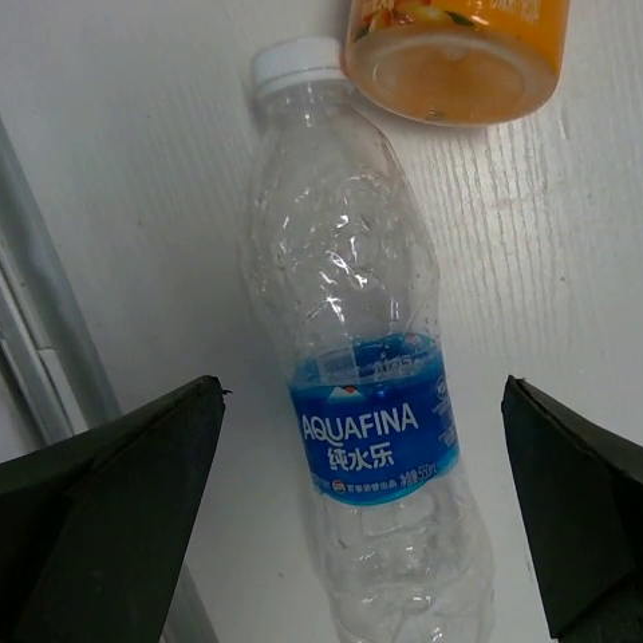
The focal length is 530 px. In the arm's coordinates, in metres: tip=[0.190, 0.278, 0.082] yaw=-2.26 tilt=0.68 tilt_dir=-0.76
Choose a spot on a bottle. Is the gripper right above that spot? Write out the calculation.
Bottle: pixel (339, 261)
Going straight down, the gripper lands at: (359, 360)
Error right in the image: about -0.007 m
Error up in the image: about 0.029 m
Image right, in the arm's axes = (cos(yaw), sin(yaw)) = (cos(-2.26), sin(-2.26)) = (-0.636, -0.772)
Image up, in the arm's axes = (-sin(yaw), cos(yaw)) = (0.772, -0.636)
Move = error right * image right + error up * image up = -0.007 * (-0.636, -0.772) + 0.029 * (0.772, -0.636) = (0.027, -0.013) m
New position = tip + move = (0.190, 0.278) + (0.027, -0.013) = (0.217, 0.265) m
Distance to move = sqrt(0.027^2 + (-0.013)^2) = 0.030 m
Lined up (within 0.02 m)? 0.030 >= 0.02, so no
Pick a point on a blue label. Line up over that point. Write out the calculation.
Blue label: pixel (381, 436)
Going straight down, the gripper lands at: (359, 360)
Error right in the image: about 0.008 m
Error up in the image: about -0.023 m
Image right, in the arm's axes = (cos(yaw), sin(yaw)) = (cos(-2.26), sin(-2.26)) = (-0.636, -0.772)
Image up, in the arm's axes = (-sin(yaw), cos(yaw)) = (0.772, -0.636)
Move = error right * image right + error up * image up = 0.008 * (-0.636, -0.772) + (-0.023) * (0.772, -0.636) = (-0.023, 0.008) m
New position = tip + move = (0.190, 0.278) + (-0.023, 0.008) = (0.167, 0.286) m
Distance to move = sqrt((-0.023)^2 + 0.008^2) = 0.024 m
Lined up already (within 0.02 m)? 0.024 >= 0.02, so no
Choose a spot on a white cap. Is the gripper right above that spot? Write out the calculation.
White cap: pixel (298, 60)
Going straight down, the gripper lands at: (359, 360)
Error right in the image: about -0.020 m
Error up in the image: about 0.098 m
Image right, in the arm's axes = (cos(yaw), sin(yaw)) = (cos(-2.26), sin(-2.26)) = (-0.636, -0.772)
Image up, in the arm's axes = (-sin(yaw), cos(yaw)) = (0.772, -0.636)
Move = error right * image right + error up * image up = -0.020 * (-0.636, -0.772) + 0.098 * (0.772, -0.636) = (0.088, -0.047) m
New position = tip + move = (0.190, 0.278) + (0.088, -0.047) = (0.278, 0.231) m
Distance to move = sqrt(0.088^2 + (-0.047)^2) = 0.100 m
Lined up (within 0.02 m)? 0.100 >= 0.02, so no
